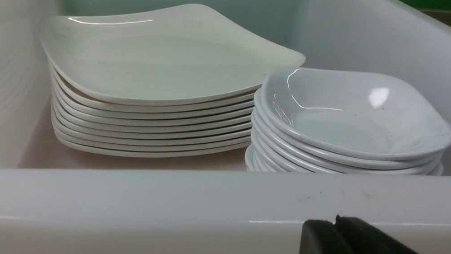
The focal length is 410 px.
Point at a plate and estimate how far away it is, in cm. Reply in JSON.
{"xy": [356, 113], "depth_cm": 32.1}
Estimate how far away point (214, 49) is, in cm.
47.7
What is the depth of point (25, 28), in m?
0.412
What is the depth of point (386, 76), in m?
0.318
